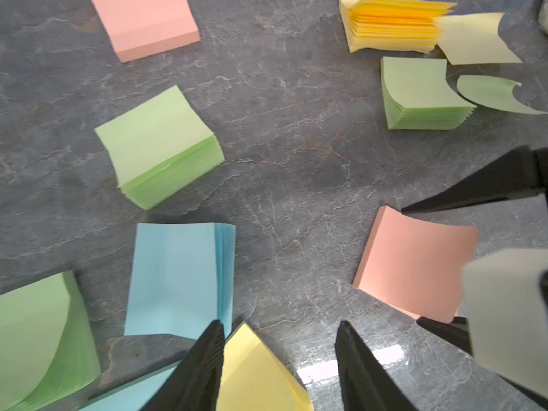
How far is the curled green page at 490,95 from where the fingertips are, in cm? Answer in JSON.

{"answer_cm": 35.0}

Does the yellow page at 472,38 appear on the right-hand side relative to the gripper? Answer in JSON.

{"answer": true}

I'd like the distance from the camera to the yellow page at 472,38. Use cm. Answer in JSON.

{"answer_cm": 27.7}

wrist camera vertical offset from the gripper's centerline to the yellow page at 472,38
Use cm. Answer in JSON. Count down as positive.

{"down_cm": -13.0}

